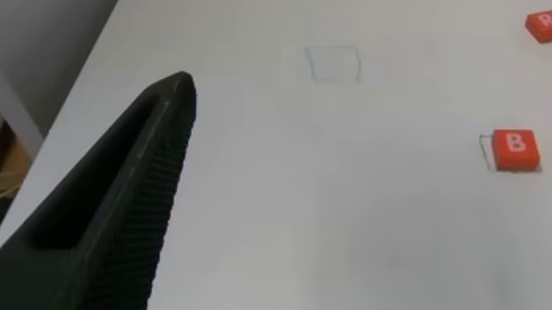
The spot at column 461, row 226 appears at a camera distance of 0.345 m.
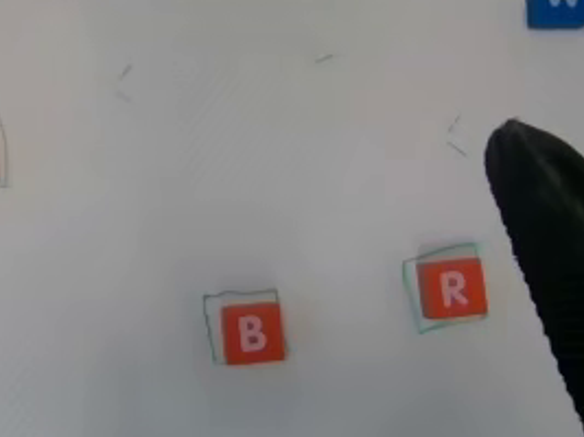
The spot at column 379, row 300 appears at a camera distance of 0.399 m.
